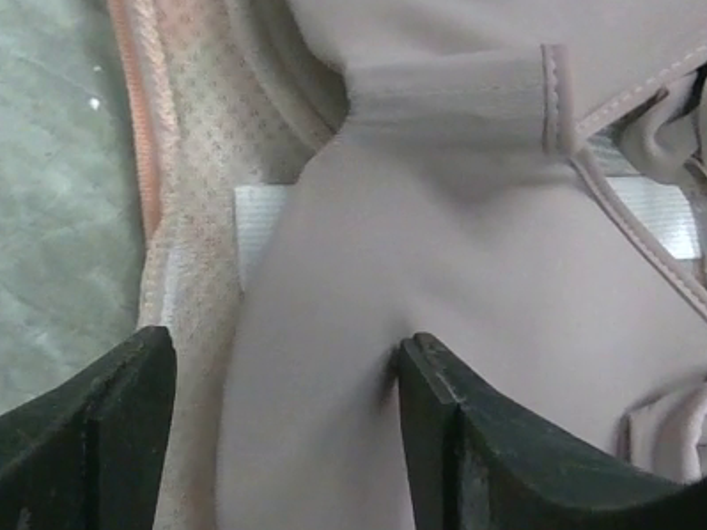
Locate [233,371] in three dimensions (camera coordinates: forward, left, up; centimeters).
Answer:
(15.2, 2.4, -2.1)

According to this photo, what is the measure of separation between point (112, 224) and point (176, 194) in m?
0.020

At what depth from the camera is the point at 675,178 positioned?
0.627ft

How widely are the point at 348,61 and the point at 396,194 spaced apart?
2.8cm

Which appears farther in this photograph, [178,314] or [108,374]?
[178,314]

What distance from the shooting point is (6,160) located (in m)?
0.162

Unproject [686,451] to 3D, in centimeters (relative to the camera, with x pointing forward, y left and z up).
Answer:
(17.4, -7.4, -4.1)

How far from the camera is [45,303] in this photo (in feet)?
0.549

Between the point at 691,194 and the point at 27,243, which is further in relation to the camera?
the point at 691,194

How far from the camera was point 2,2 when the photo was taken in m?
0.159

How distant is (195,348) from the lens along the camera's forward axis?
0.537 feet

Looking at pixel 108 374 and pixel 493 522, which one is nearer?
pixel 493 522

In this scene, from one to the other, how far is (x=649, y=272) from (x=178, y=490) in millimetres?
117

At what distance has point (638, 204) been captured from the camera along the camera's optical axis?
0.194 m

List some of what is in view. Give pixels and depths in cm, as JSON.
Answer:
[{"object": "bra", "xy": [473, 11], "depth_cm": 15.1}]

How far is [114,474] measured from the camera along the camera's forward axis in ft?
0.338

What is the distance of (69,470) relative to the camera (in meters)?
0.086
